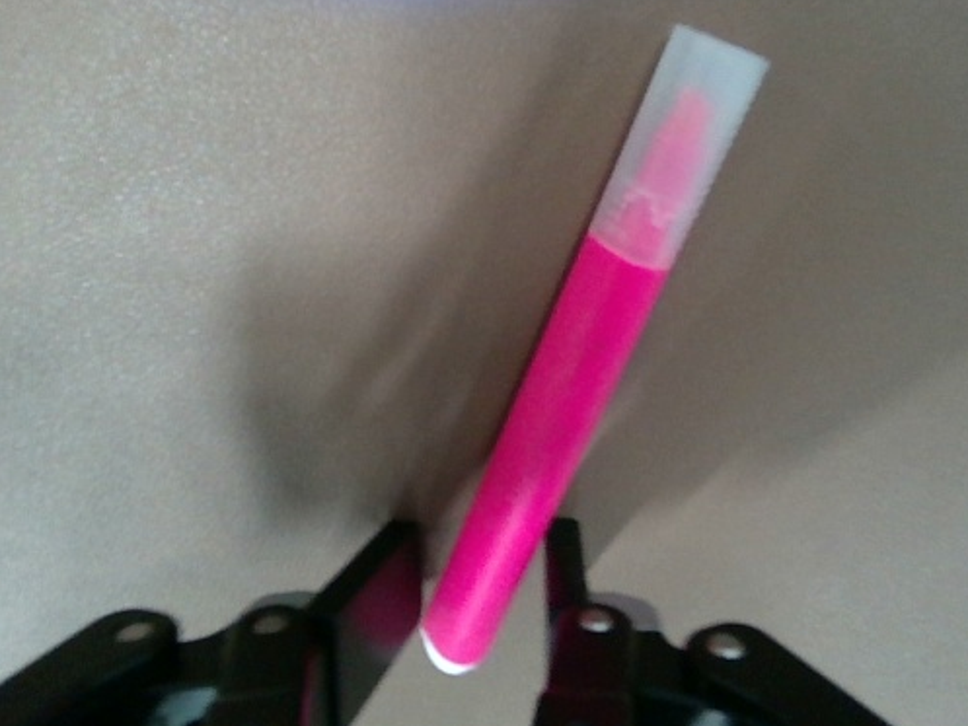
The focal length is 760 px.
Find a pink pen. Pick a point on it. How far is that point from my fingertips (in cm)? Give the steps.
Where the fingertips would meet: at (483, 565), depth ≈ 16.4 cm
Pink pen: at (577, 388), depth ≈ 13.1 cm
Ahead = object depth - fingertip depth = 13.1 - 16.4 = -3.3 cm
Right of the fingertips ≈ 1.9 cm
Down from the fingertips ≈ -4.3 cm
Distance = √(ahead² + right² + down²) = √((-3.3)² + 1.9² + (-4.3)²) = 5.7 cm
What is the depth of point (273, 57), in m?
0.114
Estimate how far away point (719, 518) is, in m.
0.159
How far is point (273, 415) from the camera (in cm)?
13.9
